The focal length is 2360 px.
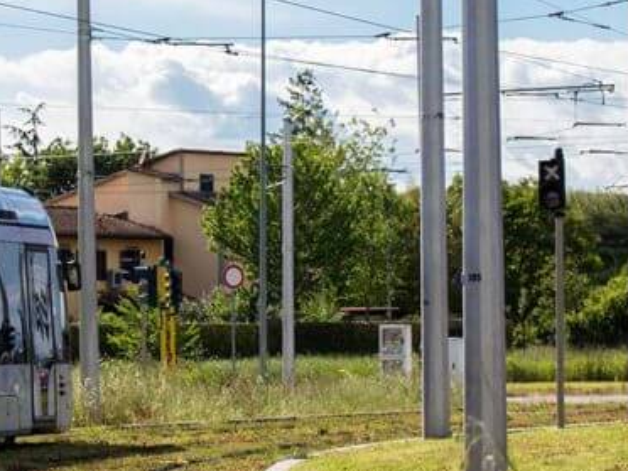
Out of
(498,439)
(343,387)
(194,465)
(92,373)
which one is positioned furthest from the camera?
(343,387)

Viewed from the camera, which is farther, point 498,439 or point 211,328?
point 211,328

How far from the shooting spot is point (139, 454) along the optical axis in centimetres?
2535

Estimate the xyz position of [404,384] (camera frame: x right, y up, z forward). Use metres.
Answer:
(1.64, -2.70, 43.18)

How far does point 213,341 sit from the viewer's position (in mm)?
75561

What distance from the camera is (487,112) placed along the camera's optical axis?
16.8 m

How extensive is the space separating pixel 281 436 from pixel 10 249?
5.11 m

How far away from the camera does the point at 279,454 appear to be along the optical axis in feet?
82.5

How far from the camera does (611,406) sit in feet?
134

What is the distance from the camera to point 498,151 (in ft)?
55.9

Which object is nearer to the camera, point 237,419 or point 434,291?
point 434,291

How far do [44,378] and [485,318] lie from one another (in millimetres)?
11282

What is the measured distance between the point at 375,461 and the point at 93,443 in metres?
7.92

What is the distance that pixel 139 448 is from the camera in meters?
26.9

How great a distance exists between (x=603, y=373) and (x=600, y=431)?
37.3 meters

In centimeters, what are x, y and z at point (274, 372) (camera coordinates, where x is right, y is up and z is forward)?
(-94, -325, 5614)

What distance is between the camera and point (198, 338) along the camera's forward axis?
211ft

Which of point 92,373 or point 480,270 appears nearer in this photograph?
point 480,270

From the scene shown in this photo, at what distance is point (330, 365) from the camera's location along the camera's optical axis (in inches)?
2415

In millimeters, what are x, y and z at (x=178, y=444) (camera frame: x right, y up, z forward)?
(-1586, -2445, 27532)

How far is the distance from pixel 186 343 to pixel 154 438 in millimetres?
28311

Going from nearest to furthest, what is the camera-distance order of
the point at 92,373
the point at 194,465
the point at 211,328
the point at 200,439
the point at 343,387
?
the point at 194,465
the point at 200,439
the point at 92,373
the point at 343,387
the point at 211,328

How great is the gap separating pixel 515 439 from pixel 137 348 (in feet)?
93.5
